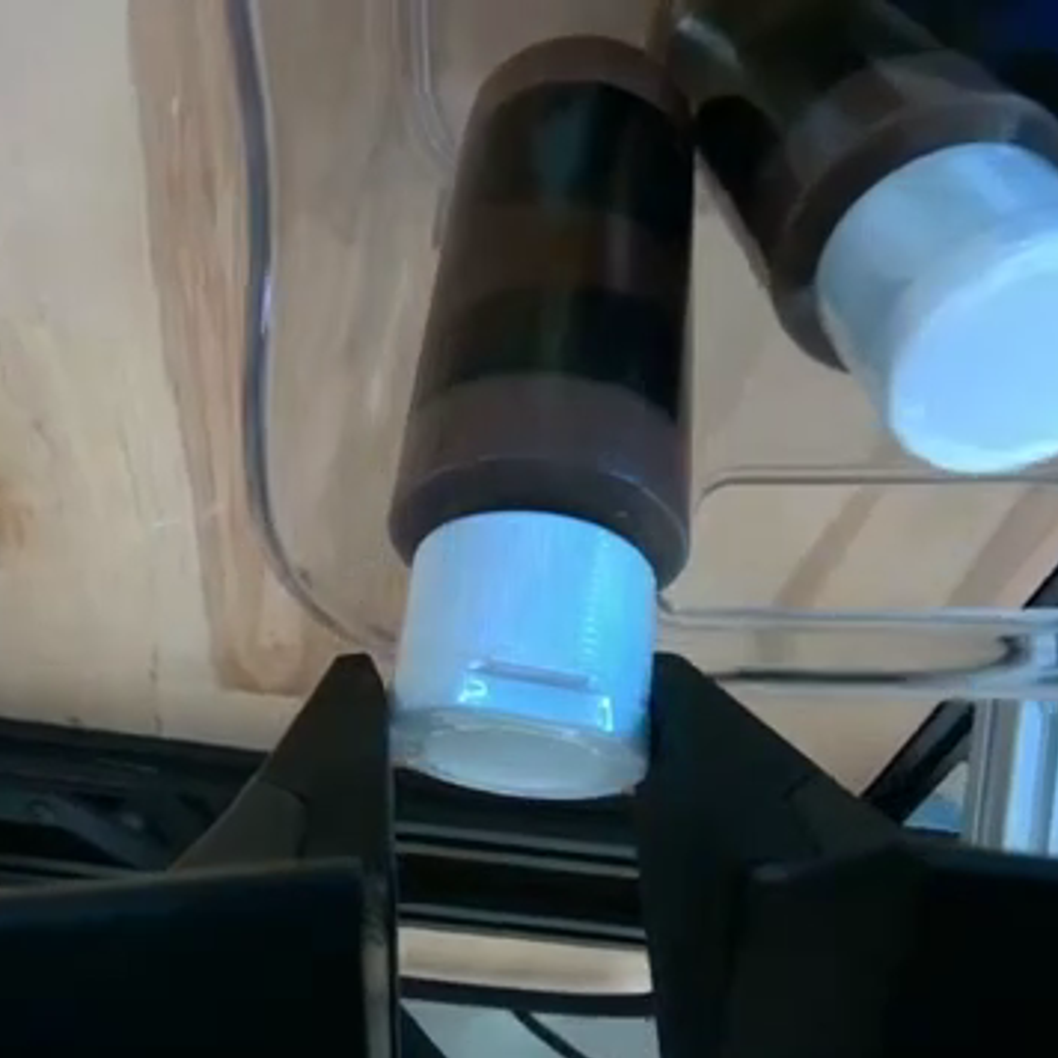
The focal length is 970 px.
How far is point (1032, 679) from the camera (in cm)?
26.4
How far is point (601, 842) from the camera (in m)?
0.32
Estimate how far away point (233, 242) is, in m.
0.20
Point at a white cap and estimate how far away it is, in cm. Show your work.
Position in the image: (530, 634)
Edge pixels: (514, 796), (534, 511)
Size in the image = sqrt((534 - 514)^2 + (796 - 511)^2) = 286 px
Actual size ≈ 2.9 cm
Depth = focal length * actual size / size in the image = 970 * 2.9 / 286 = 9.8 cm
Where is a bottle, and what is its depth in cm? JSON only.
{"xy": [542, 488], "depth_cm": 9.8}
